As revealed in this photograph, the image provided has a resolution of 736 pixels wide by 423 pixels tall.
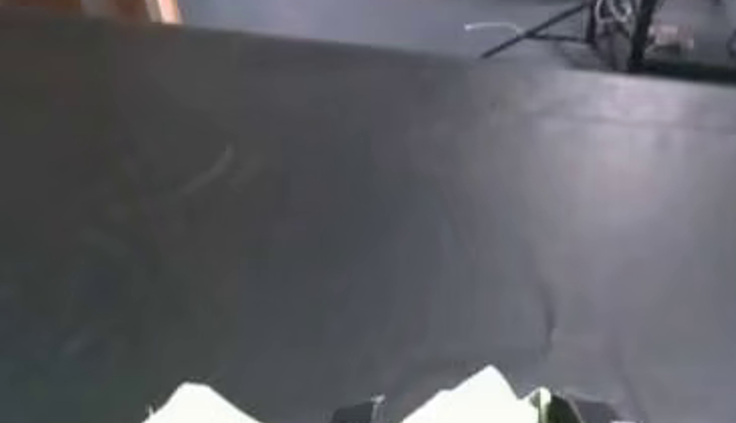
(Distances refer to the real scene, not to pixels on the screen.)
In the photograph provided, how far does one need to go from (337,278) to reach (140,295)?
86 millimetres

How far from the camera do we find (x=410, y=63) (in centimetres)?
47.1

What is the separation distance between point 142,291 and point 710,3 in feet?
10.163

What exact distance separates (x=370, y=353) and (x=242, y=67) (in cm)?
27.2

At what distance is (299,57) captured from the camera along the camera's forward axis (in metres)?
0.483

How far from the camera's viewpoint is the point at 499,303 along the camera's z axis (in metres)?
0.284

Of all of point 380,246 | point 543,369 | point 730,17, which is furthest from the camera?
point 730,17

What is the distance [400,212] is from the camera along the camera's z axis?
1.109ft

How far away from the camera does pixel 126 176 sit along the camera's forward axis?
1.222 ft

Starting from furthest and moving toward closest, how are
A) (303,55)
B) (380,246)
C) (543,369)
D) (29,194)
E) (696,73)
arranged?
(696,73) > (303,55) > (29,194) > (380,246) > (543,369)

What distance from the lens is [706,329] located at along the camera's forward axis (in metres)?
0.266

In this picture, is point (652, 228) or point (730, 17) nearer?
point (652, 228)

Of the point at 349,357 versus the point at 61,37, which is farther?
the point at 61,37

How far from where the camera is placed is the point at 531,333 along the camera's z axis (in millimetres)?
270

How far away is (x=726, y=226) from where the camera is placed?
1.049ft

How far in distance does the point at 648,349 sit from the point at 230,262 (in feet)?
0.620

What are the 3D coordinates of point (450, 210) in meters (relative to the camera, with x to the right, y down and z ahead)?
(0.043, 0.000, 0.338)

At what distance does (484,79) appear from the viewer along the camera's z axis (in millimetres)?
450

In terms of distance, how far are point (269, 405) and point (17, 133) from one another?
10.18 inches

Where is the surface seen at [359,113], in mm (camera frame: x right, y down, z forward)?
(-4, -60, 419)

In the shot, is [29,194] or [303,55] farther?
[303,55]

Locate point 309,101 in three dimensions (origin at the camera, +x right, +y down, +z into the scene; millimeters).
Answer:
(-35, -69, 432)

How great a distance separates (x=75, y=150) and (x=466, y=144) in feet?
0.727
